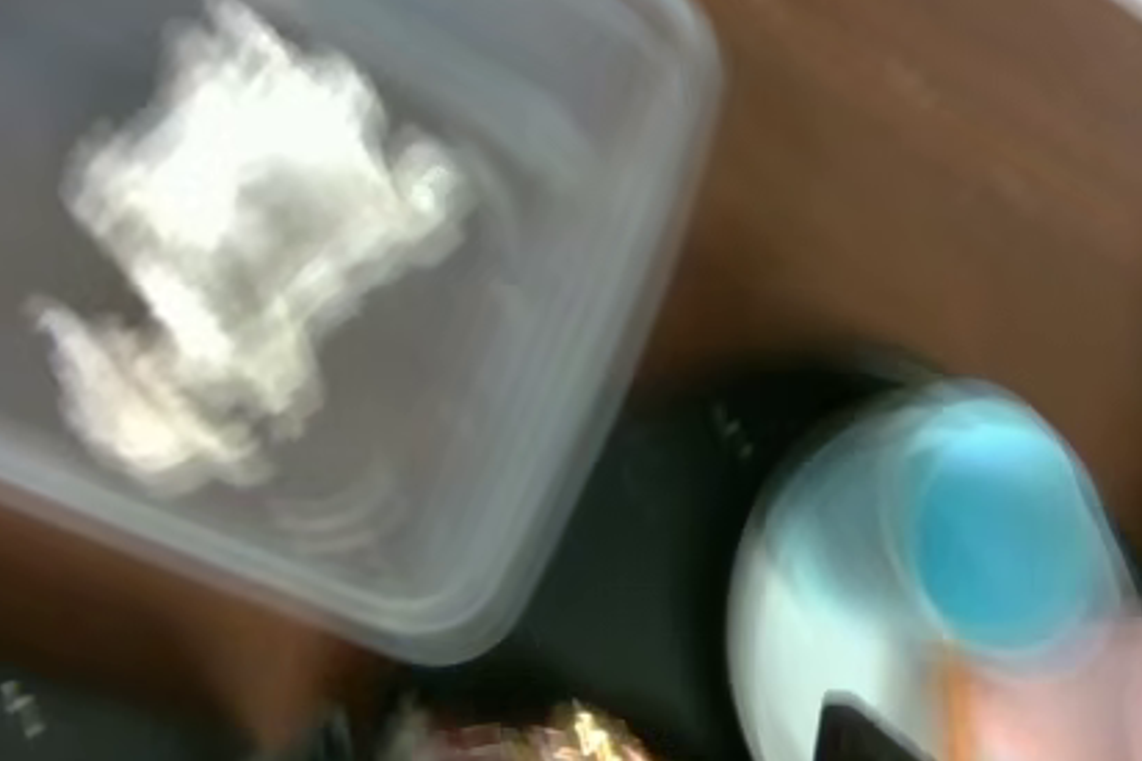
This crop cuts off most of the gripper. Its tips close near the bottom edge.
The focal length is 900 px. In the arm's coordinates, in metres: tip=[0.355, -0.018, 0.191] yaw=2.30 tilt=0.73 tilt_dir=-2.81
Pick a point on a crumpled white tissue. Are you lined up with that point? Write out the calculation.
Crumpled white tissue: at (244, 236)
Going straight down, the gripper lands at: (373, 660)
Error right in the image ≈ -0.048 m
Error up in the image ≈ 0.130 m
Image right, in the arm's axes = (cos(yaw), sin(yaw)) = (cos(2.30), sin(2.30)) = (-0.666, 0.746)
Image up, in the arm's axes = (-sin(yaw), cos(yaw)) = (-0.746, -0.666)
Move = error right × image right + error up × image up = -0.048 × (-0.666, 0.746) + 0.130 × (-0.746, -0.666) = (-0.065, -0.122) m
Goal = tip + move = (0.355, -0.018) + (-0.065, -0.122) = (0.290, -0.140) m
Length of the move = √((-0.065)² + (-0.122)²) = 0.138 m
Lined up (within 0.02 m)? 0.138 ≥ 0.02, so no
